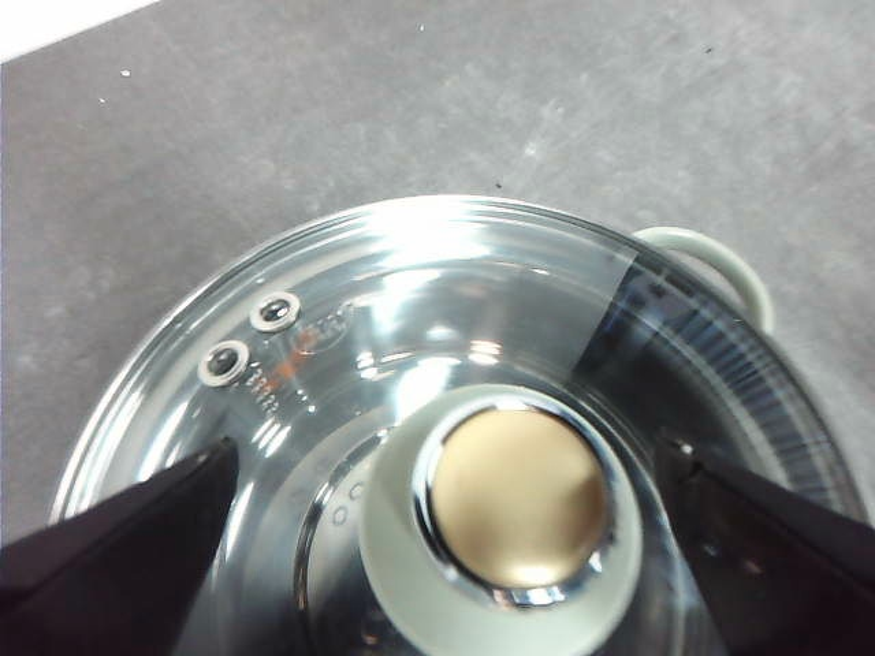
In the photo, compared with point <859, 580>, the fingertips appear higher.
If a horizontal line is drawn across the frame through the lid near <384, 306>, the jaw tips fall below it.
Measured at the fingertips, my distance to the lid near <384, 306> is 11.3 cm.
